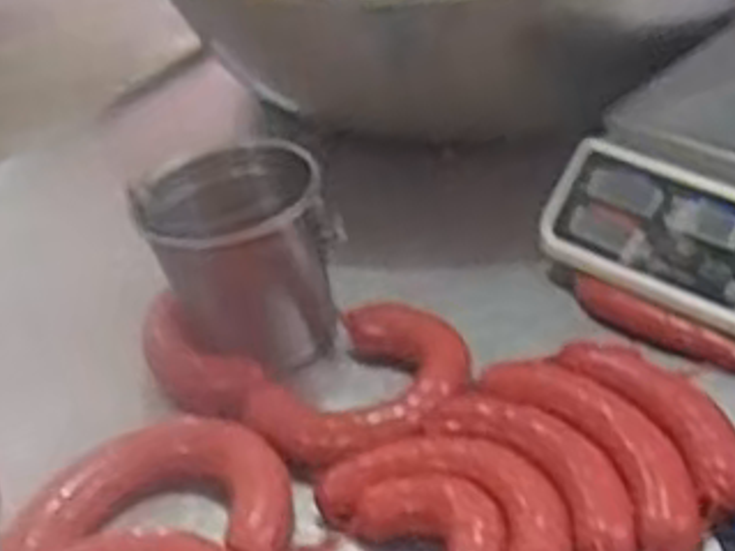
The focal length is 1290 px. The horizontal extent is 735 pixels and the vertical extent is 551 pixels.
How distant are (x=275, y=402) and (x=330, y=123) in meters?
0.370

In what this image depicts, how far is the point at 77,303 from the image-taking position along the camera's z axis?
3.719ft

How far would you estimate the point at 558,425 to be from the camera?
2.698 feet

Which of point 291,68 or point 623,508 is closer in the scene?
point 623,508

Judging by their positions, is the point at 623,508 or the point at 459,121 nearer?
the point at 623,508

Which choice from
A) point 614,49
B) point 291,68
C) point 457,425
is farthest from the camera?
point 291,68

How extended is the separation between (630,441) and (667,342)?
118 millimetres

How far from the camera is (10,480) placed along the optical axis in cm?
95.8

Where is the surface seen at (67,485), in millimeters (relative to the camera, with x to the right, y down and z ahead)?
(-192, 136, 872)

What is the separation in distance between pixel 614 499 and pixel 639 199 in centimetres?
26.3

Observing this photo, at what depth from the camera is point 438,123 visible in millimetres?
1158

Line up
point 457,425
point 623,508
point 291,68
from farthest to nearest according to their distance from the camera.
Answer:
point 291,68, point 457,425, point 623,508

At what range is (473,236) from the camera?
115.0 centimetres

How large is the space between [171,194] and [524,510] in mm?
343

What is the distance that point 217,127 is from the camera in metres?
1.283

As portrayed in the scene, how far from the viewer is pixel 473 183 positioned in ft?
3.786

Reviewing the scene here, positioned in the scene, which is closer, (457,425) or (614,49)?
(457,425)

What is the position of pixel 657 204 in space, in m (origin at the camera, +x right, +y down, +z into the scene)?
(0.212, -0.053, 0.927)

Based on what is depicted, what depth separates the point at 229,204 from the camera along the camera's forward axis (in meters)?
0.936

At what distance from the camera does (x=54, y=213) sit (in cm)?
122.8

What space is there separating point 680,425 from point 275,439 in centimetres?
27.2

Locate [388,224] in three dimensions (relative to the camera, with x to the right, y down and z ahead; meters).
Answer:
(0.020, -0.046, 1.184)

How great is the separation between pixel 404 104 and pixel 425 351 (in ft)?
1.057
